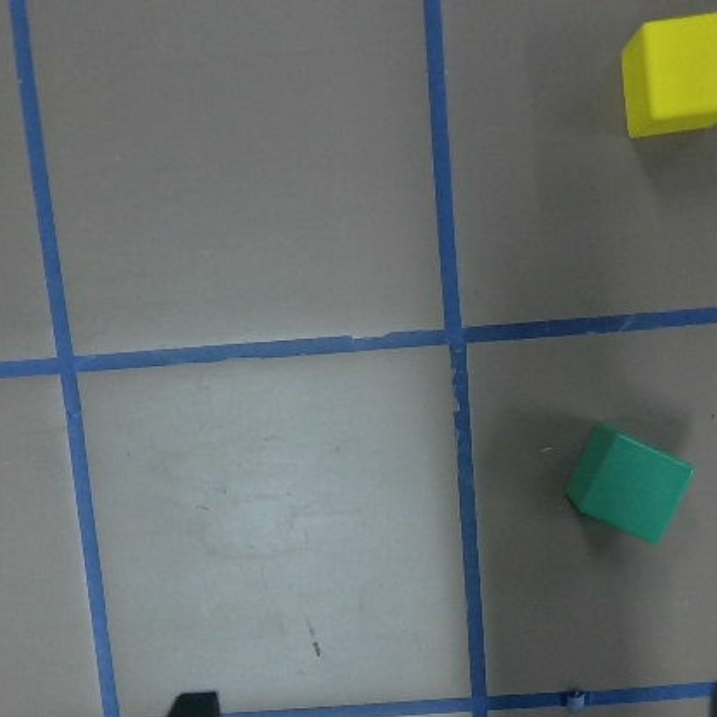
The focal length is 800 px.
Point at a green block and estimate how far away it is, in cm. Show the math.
Position in the image: (628, 484)
Edge pixels: (580, 462), (677, 507)
Size in pixels = √((677 − 580)² + (507 − 462)²) = 107 px
Real size ≈ 5.9 cm
Depth = focal length × real size / size in pixels = 800 × 5.9 / 107 = 44.1 cm
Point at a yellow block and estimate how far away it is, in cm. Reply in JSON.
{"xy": [681, 61], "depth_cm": 41.7}
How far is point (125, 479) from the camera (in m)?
0.51
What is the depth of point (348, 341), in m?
0.49
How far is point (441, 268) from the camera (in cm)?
48.3
